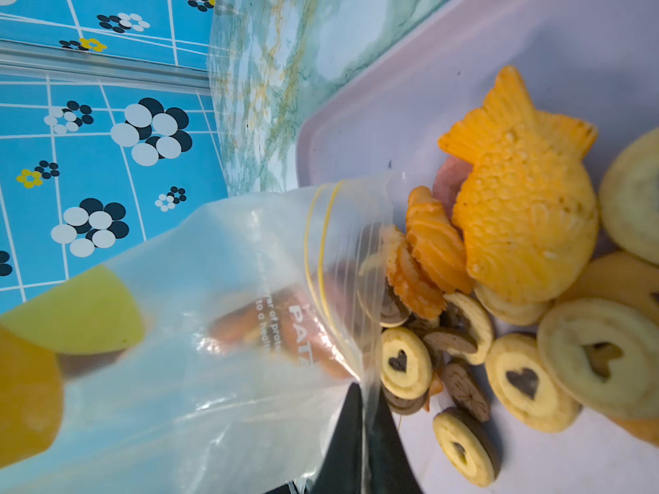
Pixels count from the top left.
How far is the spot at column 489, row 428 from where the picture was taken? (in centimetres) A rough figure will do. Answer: roughly 12 centimetres
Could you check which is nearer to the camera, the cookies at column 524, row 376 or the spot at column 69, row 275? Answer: the cookies at column 524, row 376
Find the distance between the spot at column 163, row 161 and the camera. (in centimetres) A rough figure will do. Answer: roughly 66 centimetres
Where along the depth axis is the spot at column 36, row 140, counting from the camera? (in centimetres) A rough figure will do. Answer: roughly 57 centimetres
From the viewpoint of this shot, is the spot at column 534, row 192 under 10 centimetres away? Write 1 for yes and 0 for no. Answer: 1
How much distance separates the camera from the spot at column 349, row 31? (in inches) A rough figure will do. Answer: roughly 7 inches
